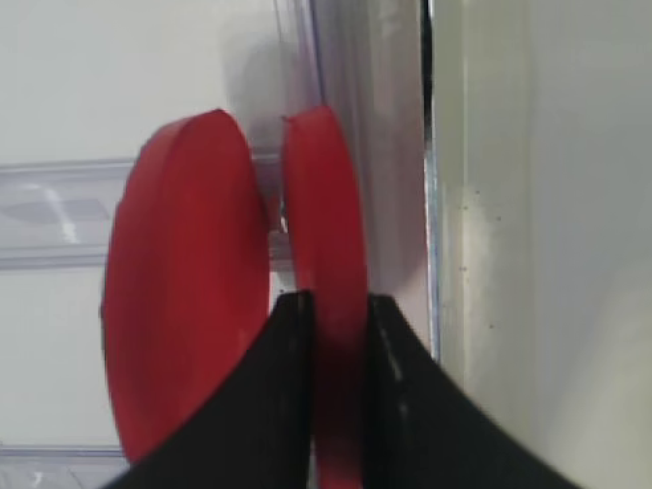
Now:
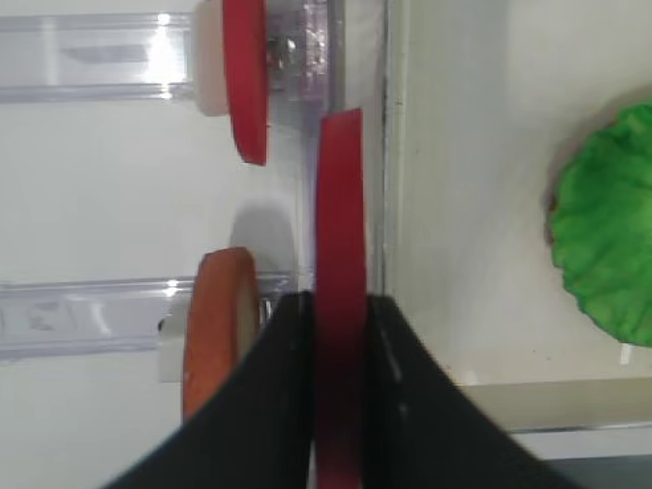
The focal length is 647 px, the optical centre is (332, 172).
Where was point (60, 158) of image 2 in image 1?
[28, 326]
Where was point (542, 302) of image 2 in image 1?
out of view
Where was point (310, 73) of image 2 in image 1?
hidden
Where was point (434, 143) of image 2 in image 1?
[518, 316]
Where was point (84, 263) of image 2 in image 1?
[78, 430]
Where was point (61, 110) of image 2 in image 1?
[18, 275]
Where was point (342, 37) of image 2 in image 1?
[378, 186]
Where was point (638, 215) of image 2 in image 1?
out of view
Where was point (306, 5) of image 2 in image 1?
hidden
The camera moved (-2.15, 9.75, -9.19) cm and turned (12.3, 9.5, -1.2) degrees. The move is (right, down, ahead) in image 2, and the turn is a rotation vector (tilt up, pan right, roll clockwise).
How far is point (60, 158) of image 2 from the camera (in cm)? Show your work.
Match in image 1: (28, 326)
Lens distortion: small
Without the rotation = (28, 326) rotated by (-12.3, -9.5, 1.2) degrees = (-155, 501)
Parallax in y = 501 - 158 = 343 px
Pixels from centre = 501 - 172 = 329 px
Depth = (focal length × move down - pixels from centre × move ahead) / parallax = (647 × 9.75 - 329 × (-9.19)) / 343 = (6308.25 - (-3023.51)) / 343 = 9331.76 / 343 = 27.2 cm
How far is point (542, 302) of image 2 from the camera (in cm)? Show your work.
Match in image 1: out of view, so can't triangulate
Estimated depth ≈ 30.1 cm
